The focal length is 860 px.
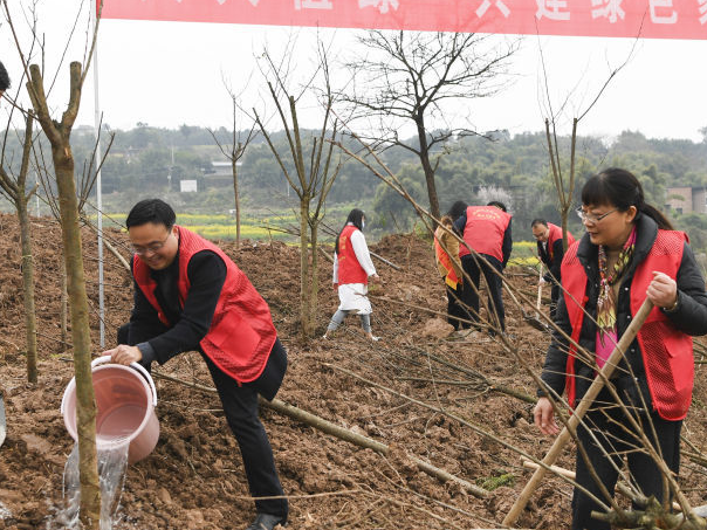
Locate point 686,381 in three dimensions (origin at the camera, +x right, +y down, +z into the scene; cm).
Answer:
(104, 37, 277)

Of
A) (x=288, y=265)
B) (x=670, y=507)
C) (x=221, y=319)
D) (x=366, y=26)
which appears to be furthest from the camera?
(x=288, y=265)

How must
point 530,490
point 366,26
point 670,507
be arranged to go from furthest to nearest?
point 366,26 > point 530,490 > point 670,507

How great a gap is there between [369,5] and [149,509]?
6.37 m

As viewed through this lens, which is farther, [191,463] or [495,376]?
[495,376]

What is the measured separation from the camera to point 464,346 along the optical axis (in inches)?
308

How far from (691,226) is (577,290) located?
2453 cm

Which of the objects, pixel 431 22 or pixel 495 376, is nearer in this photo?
pixel 495 376

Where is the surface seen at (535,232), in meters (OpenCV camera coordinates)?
(1.63, -0.29, 7.94)

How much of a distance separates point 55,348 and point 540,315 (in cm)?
511

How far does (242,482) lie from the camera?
153 inches

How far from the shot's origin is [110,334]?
7.52 m

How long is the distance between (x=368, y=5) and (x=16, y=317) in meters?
4.49

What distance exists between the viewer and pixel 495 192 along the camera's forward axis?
60.5 ft

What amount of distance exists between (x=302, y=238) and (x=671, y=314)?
4.19 metres

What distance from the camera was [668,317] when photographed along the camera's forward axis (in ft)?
8.86

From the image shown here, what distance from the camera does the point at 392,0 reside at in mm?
8753

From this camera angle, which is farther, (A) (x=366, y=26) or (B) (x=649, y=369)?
(A) (x=366, y=26)

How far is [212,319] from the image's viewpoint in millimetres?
3320

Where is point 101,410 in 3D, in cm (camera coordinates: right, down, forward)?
(-116, 67, 382)

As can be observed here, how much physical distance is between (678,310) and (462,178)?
19.1 meters

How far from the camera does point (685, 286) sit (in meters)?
2.77

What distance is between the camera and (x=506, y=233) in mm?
7987
